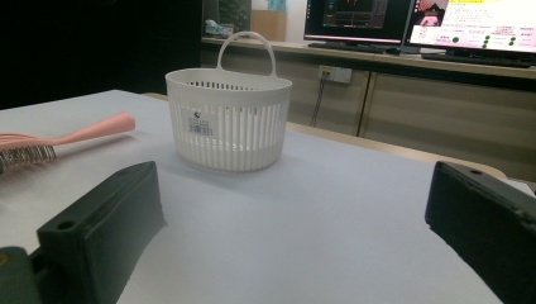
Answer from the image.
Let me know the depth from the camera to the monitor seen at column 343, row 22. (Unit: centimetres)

Maybe 167 cm.

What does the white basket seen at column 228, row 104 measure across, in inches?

My estimate is 6 in.

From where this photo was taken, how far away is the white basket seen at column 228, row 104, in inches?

Looks like 11 in.

